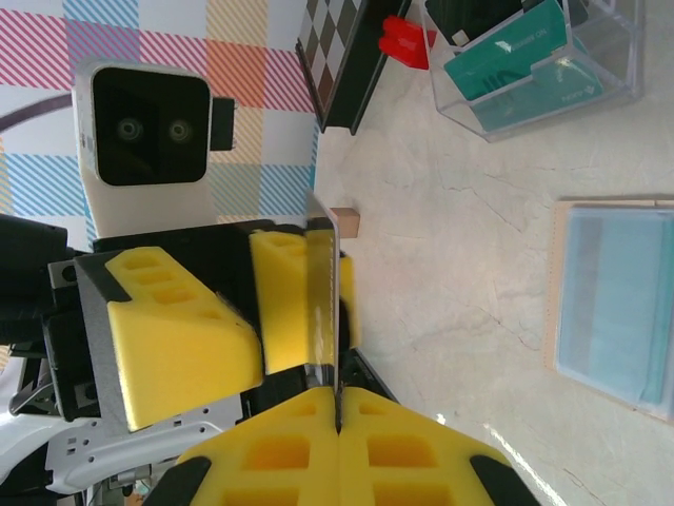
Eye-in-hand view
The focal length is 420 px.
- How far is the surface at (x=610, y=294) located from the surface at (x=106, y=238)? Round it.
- 9 inches
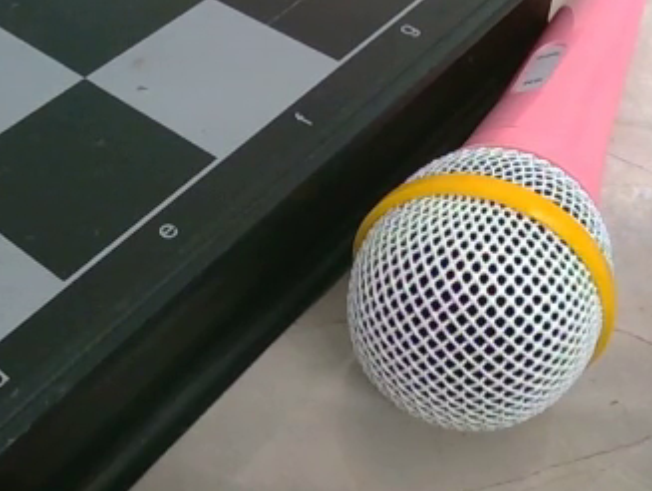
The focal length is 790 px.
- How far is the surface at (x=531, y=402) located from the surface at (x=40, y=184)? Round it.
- 4 inches
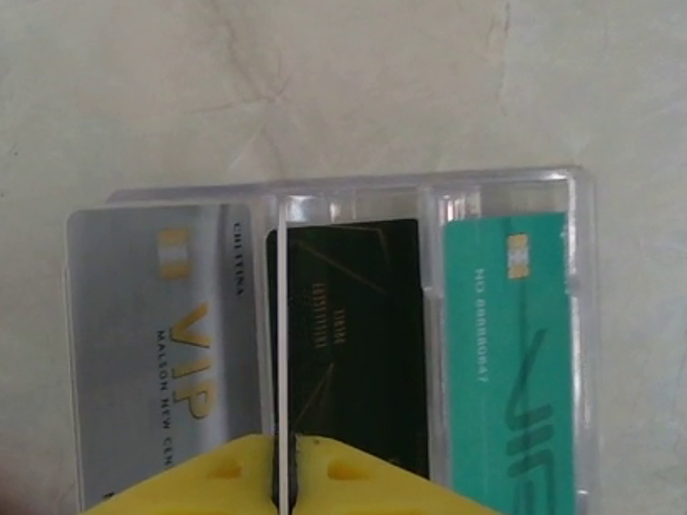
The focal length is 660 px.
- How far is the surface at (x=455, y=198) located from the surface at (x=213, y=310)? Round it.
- 3 inches
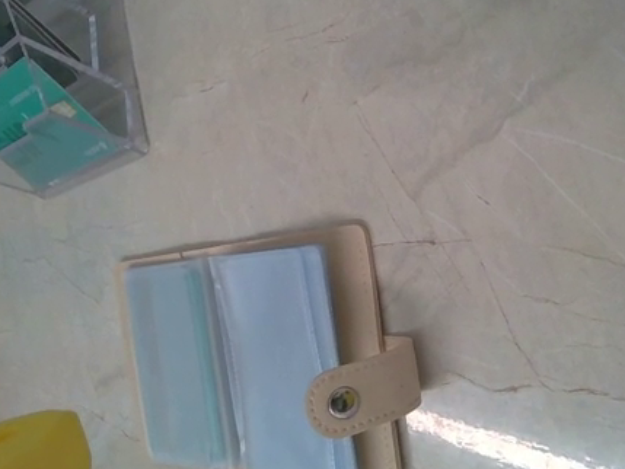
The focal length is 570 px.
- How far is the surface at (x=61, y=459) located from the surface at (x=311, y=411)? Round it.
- 4 inches
